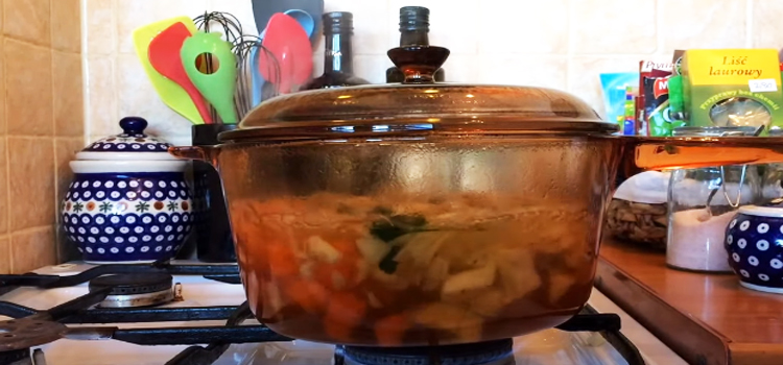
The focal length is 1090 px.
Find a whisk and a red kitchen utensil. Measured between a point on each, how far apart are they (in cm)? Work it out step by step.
Whisk: pixel (243, 59), depth ≈ 112.2 cm
Red kitchen utensil: pixel (173, 64), depth ≈ 107.9 cm
Offset in the image plane ≈ 6.4 cm
Depth offset = 112.2 − 107.9 = 4.3 cm
Total distance = √(offset in the image plane² + depth offset²) = √(6.4² + 4.3²) = 7.7 cm
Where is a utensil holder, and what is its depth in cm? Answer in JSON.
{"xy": [211, 202], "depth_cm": 107.6}
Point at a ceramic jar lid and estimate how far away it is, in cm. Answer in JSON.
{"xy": [127, 152], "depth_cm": 105.6}
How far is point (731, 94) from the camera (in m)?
1.016
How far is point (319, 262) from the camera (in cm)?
68.2
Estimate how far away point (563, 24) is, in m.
1.148
